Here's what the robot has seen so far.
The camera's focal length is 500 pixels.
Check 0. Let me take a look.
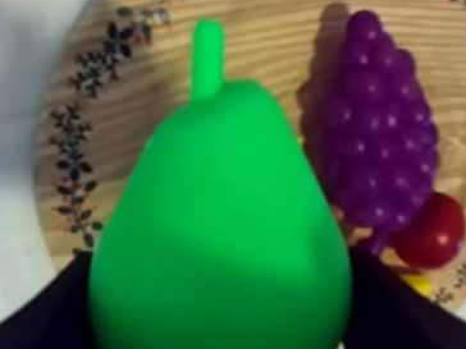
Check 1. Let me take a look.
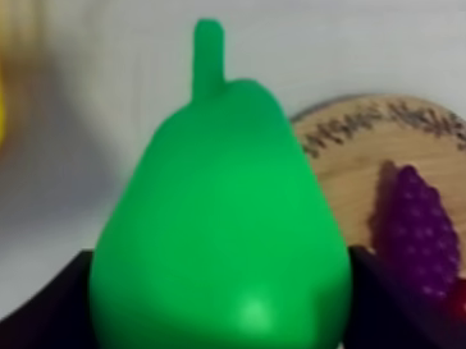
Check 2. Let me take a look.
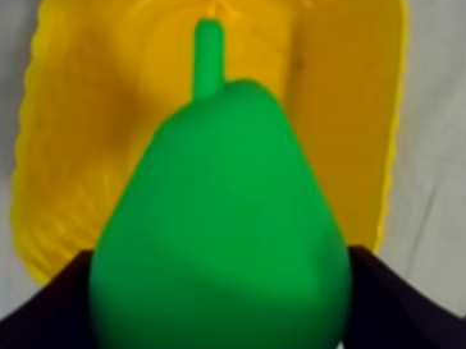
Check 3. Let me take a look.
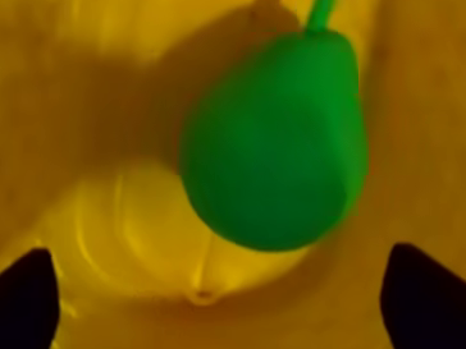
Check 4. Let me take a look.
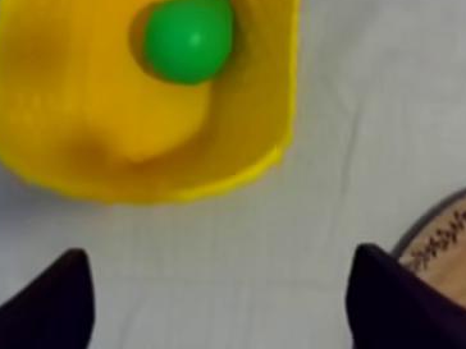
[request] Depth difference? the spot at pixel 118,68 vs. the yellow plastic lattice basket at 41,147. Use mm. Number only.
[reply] 80
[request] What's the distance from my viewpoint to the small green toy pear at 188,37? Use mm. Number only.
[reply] 343
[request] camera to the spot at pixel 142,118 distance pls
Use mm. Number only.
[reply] 388
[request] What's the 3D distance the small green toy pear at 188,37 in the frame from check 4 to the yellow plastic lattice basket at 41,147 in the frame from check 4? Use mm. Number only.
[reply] 128
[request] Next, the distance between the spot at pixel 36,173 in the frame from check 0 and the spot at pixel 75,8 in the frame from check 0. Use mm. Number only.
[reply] 93
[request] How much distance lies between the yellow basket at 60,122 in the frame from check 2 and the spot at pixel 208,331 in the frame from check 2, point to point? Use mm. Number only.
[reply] 192
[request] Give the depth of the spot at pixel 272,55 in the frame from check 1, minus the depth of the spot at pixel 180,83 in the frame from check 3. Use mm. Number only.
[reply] 218
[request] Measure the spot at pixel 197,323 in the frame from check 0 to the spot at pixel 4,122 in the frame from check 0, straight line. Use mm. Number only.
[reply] 204
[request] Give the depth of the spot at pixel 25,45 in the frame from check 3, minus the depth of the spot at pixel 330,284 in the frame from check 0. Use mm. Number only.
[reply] 34
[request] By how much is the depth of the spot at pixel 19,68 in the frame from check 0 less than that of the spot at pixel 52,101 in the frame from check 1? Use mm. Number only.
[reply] 141
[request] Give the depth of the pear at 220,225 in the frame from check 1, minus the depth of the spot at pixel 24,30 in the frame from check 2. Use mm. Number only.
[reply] -233
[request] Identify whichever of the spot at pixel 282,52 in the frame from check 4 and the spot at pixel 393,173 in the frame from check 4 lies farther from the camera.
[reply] spot at pixel 393,173 in the frame from check 4
